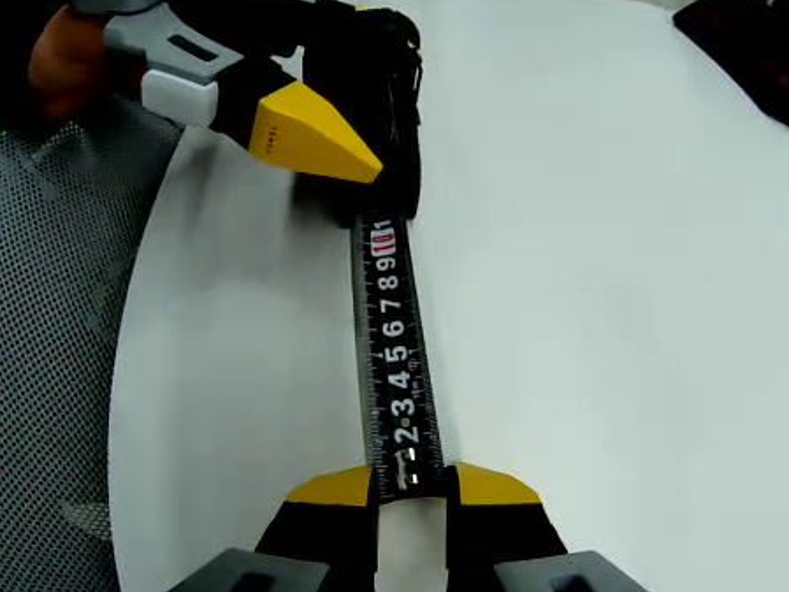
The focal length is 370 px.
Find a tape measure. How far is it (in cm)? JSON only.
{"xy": [399, 413], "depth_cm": 11.1}
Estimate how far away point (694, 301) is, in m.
0.142
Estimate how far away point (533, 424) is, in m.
0.127
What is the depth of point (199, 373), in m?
0.143
